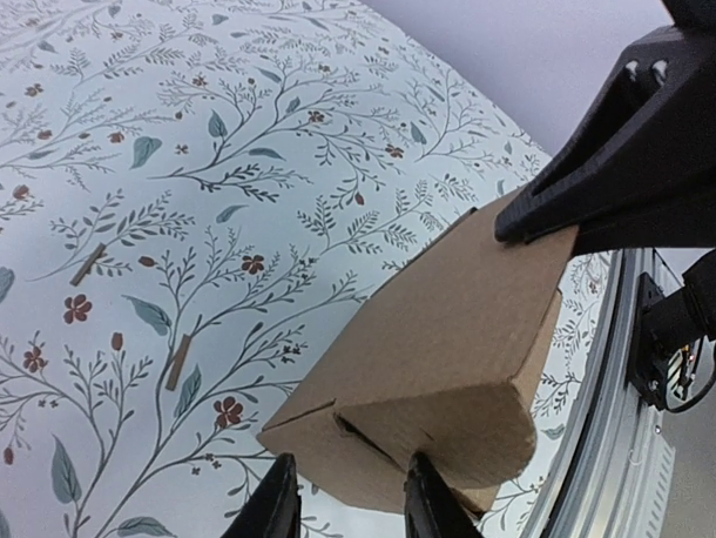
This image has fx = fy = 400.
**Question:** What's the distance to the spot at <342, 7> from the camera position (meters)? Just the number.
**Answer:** 0.494

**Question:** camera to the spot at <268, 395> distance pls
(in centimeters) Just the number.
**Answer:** 19.5

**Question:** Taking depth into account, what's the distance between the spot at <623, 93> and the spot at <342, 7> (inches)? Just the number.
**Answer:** 20.9

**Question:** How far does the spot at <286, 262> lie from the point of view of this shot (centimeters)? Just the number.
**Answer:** 24.1

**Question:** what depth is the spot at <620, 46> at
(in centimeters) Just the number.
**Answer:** 40.7

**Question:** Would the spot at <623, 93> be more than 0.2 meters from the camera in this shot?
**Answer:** Nope

